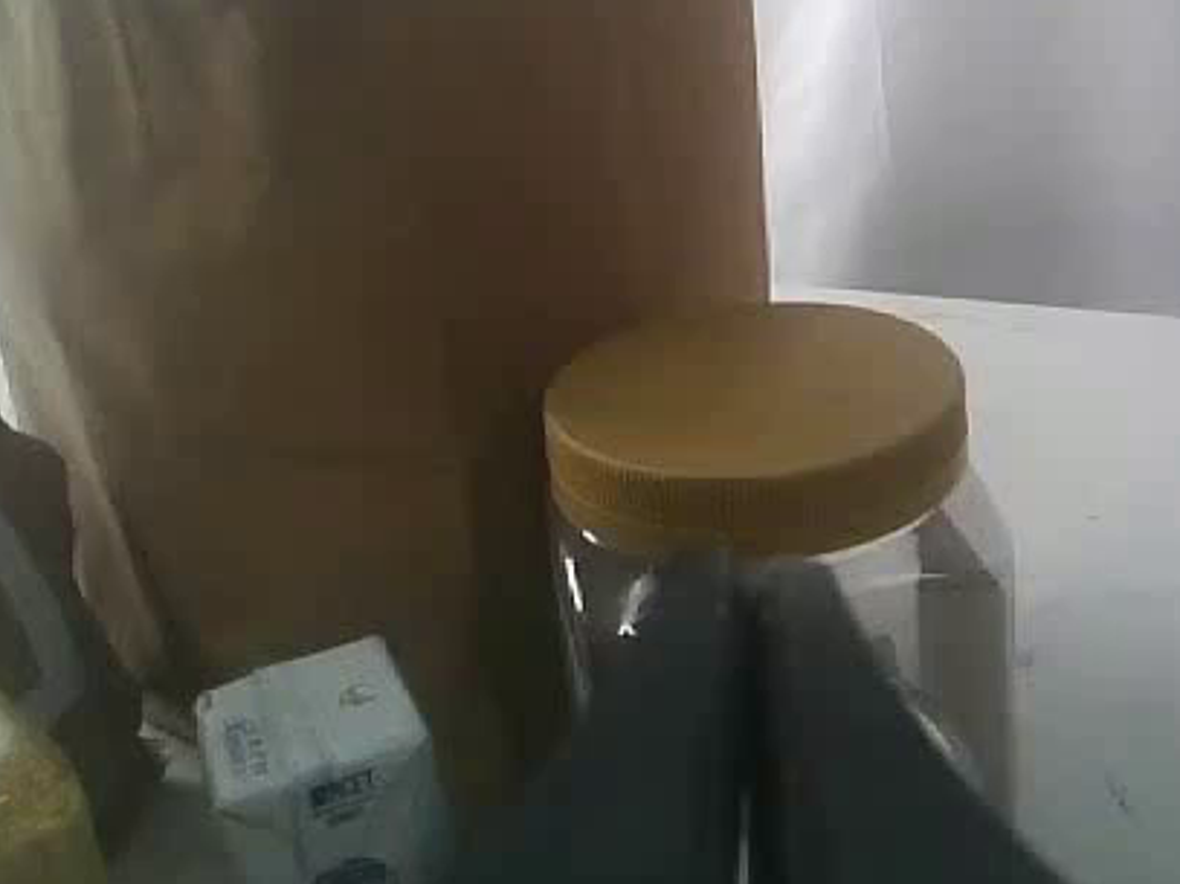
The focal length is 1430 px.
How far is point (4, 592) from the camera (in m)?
0.39
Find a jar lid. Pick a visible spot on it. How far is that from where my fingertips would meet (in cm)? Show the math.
Where the fingertips would meet: pixel (746, 658), depth ≈ 12.0 cm
Jar lid: pixel (761, 427), depth ≈ 29.6 cm
Ahead = object depth - fingertip depth = 29.6 - 12.0 = 17.6 cm
Right of the fingertips ≈ 0.2 cm
Down from the fingertips ≈ -0.1 cm
Total distance = √(ahead² + right² + down²) = √(17.6² + 0.2² + (-0.1)²) = 17.6 cm
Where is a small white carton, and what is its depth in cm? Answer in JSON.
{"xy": [329, 807], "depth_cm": 29.3}
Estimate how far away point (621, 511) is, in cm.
29.1
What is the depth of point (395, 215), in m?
0.33
